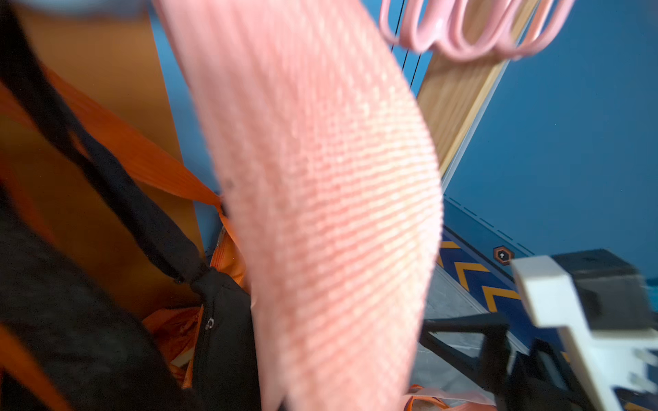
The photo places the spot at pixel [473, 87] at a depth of 16.5 cm.
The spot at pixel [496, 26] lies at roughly 12.8 cm from the camera.
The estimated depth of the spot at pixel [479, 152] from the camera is 55.2 cm.
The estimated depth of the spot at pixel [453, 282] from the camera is 62.4 cm.
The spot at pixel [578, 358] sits 12.4 cm from the camera.
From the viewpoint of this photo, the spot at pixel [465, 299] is 57.4 cm away.
